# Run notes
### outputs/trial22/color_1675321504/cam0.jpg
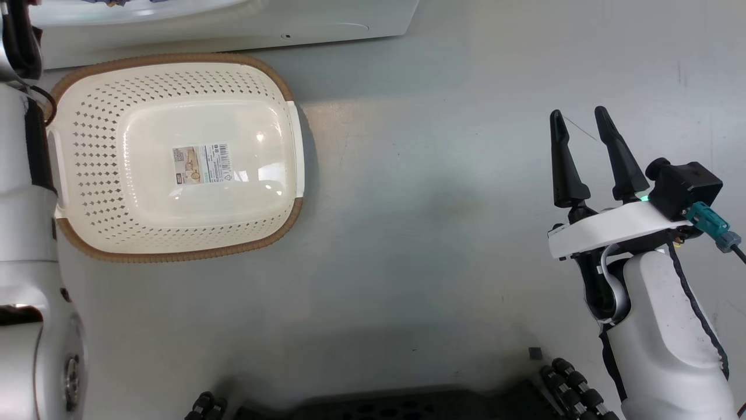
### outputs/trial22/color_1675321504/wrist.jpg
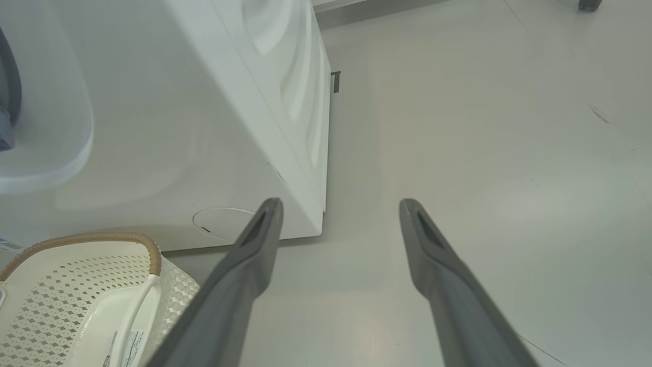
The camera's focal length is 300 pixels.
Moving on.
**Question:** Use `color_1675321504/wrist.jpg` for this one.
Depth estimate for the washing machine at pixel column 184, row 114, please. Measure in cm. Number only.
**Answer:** 26.2

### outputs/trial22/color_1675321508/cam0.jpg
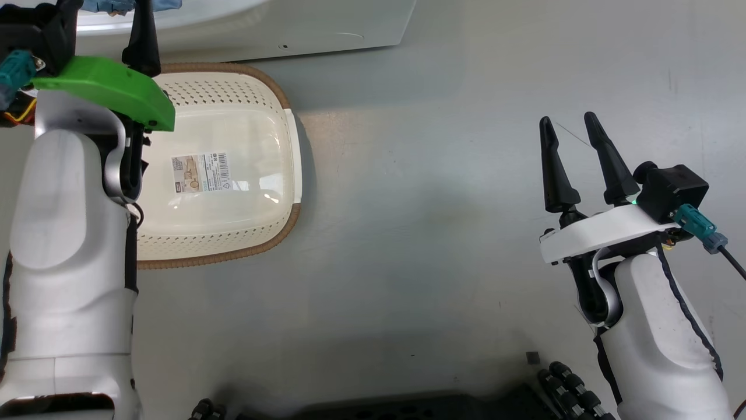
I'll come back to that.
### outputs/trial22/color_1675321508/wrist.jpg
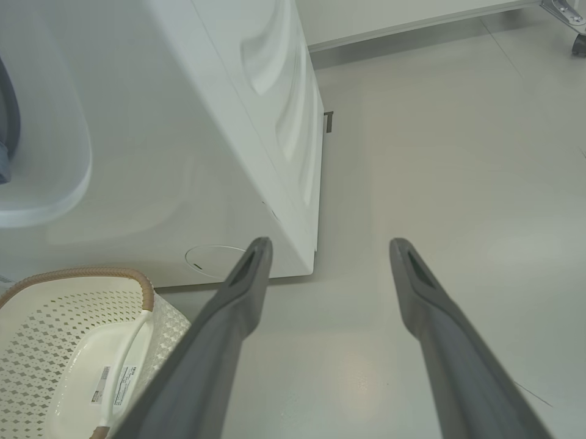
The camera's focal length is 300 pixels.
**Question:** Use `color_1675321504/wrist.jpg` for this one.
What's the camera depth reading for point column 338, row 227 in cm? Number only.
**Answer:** 49.2

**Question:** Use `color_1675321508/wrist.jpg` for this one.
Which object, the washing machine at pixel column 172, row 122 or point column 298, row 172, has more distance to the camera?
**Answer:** point column 298, row 172

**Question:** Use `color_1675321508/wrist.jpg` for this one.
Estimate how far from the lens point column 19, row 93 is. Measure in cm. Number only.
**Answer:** 26.8

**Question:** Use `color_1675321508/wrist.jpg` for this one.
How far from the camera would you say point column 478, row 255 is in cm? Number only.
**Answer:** 42.1

